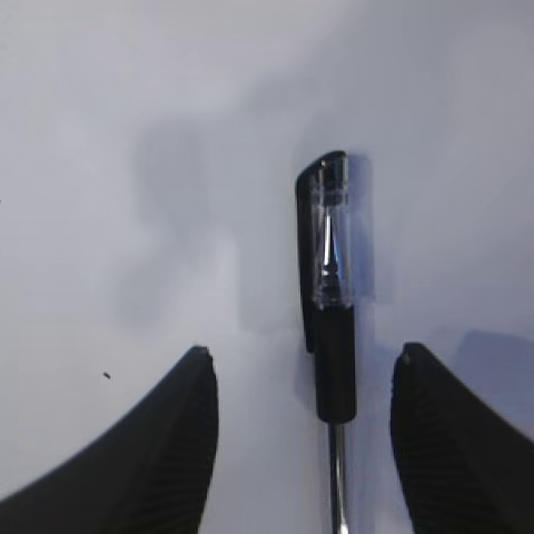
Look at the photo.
Say how far the tool tip is from the pen at pixel (329,289). -> approx. 1.9cm
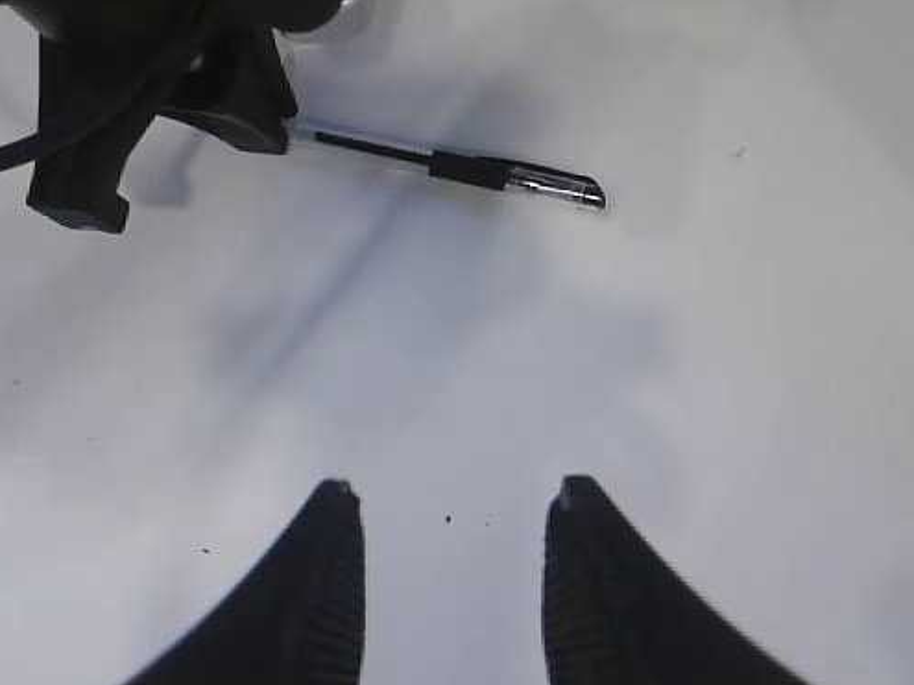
Say how far the tool tip is from the pen at pixel (458,168). -> approx. 23.9cm
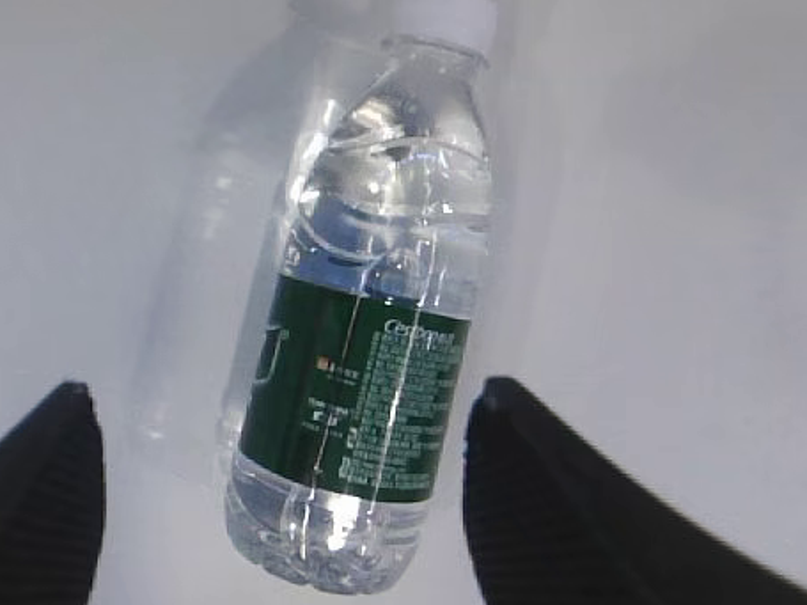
Say how far the tool tip is from the bottle at pixel (375,311). -> approx. 11.9cm
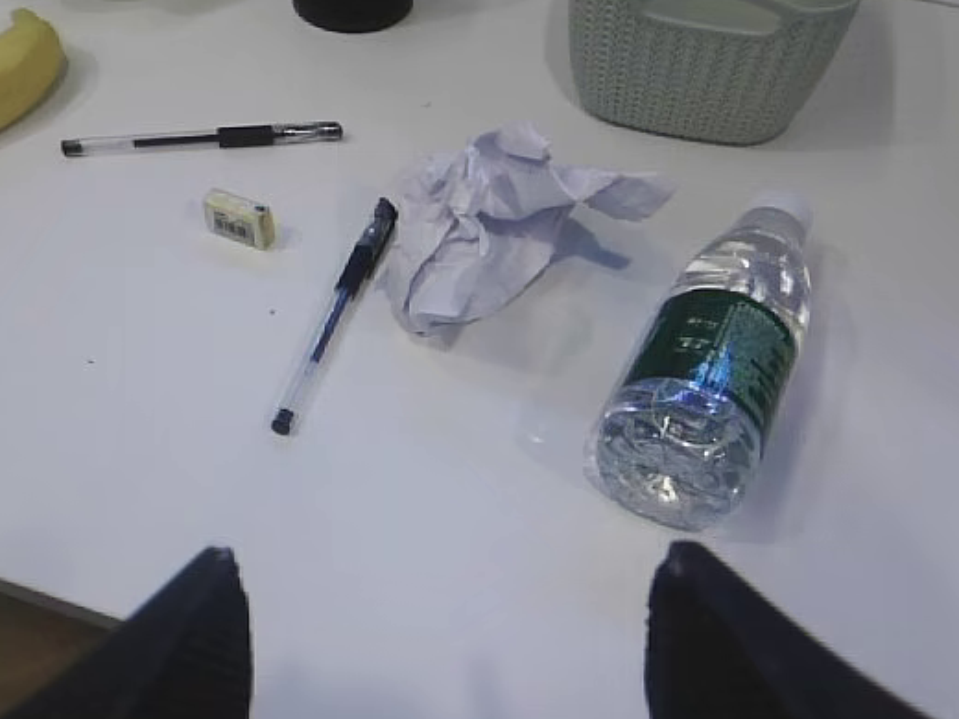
Say how far the tool tip is from the bottle at pixel (707,365). -> approx. 24.4cm
